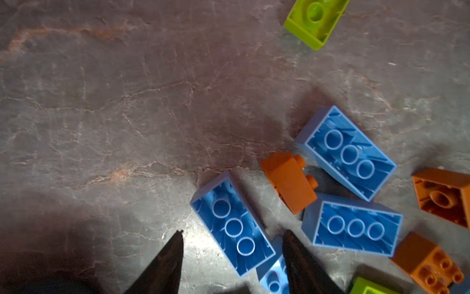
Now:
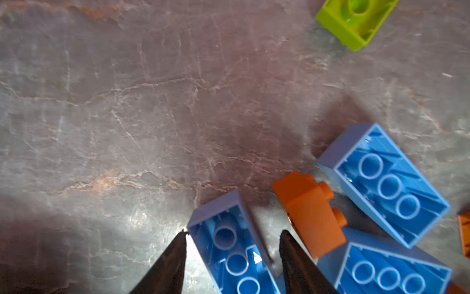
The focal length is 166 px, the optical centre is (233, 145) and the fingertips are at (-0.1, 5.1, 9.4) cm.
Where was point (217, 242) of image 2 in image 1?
[216, 212]
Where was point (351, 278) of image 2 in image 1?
[326, 230]
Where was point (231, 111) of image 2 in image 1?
[222, 106]
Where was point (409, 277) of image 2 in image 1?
[371, 225]
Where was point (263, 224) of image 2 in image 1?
[255, 197]
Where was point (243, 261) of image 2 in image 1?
[239, 224]
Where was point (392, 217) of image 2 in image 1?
[356, 180]
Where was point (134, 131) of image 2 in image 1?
[142, 129]
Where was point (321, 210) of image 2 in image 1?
[296, 176]
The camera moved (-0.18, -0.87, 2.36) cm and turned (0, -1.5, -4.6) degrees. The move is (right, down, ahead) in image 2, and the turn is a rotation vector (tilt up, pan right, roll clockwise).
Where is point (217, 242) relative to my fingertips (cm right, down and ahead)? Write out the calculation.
Match in image 1: (216, 212)
Lens distortion: small
With the camera's turn undone = (216, 212) rotated by (0, 1.5, 4.6) degrees = (215, 210)
Disparity in y = 210 - 242 = -32 px
Pixels from centre = 210 - 145 = 65 px
Depth = (focal length * move down - pixels from centre * move ahead) / disparity = (166 * (-0.87) - 65 * 2.36) / (-32) = (-144.42 - 153.4) / (-32) = -297.82 / (-32) = 9.3 cm
Right of the camera: about -0.9 cm
Down from the camera: about 5.1 cm
From the fingertips = (right, down, depth) - fingertips = (-0.9, 5.1, 9.3) - (-0.1, 5.1, 9.4) = (-0.8, 0.0, -0.1) cm
Is that point where the fingertips would close? yes
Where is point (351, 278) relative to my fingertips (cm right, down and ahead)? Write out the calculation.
Match in image 1: (326, 230)
Lens distortion: small
With the camera's turn undone = (326, 230) rotated by (0, 1.5, 4.6) degrees = (325, 239)
Disparity in y = 239 - 278 = -39 px
Pixels from centre = 239 - 145 = 94 px
Depth = (focal length * move down - pixels from centre * move ahead) / disparity = (166 * (-0.87) - 94 * 2.36) / (-39) = (-144.42 - 221.84) / (-39) = -366.26 / (-39) = 9.4 cm
Right of the camera: about 6.7 cm
Down from the camera: about 7.1 cm
From the fingertips = (right, down, depth) - fingertips = (6.7, 7.1, 9.4) - (-0.1, 5.1, 9.4) = (6.8, 2.0, 0.0) cm
Is that point where the fingertips would close? no
